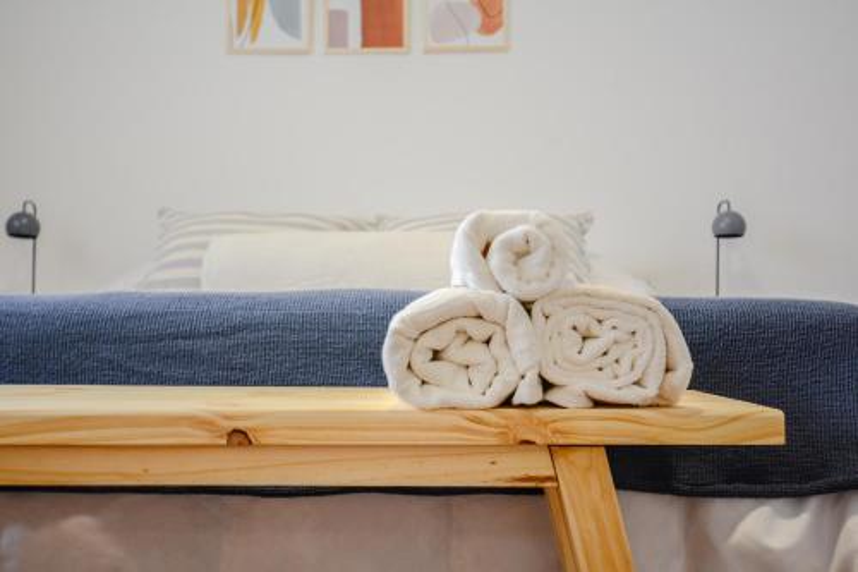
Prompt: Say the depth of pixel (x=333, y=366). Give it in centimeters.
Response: Approximately 128.3 cm.

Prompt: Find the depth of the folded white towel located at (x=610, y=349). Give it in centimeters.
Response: Its depth is about 109.4 cm.

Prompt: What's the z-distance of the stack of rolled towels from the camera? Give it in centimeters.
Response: The camera is 107.6 cm from the stack of rolled towels.

